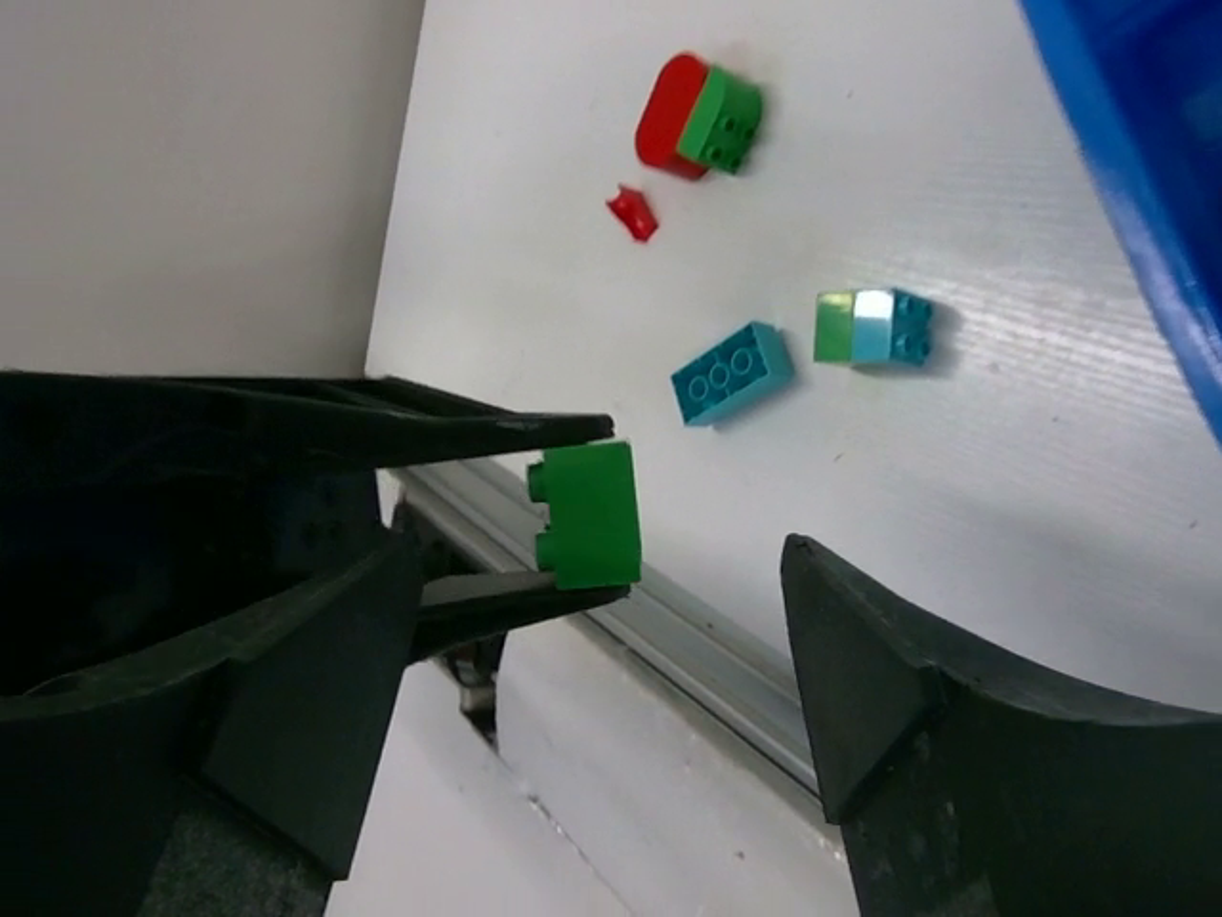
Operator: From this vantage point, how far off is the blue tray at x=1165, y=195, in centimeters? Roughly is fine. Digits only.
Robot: 21
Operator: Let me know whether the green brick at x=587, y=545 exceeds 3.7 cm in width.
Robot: no
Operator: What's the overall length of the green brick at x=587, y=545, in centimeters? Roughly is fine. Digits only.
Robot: 3
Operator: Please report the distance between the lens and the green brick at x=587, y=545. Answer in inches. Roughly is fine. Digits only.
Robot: 7
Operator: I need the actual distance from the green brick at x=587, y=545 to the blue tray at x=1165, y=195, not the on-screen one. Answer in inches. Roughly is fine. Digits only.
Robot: 7
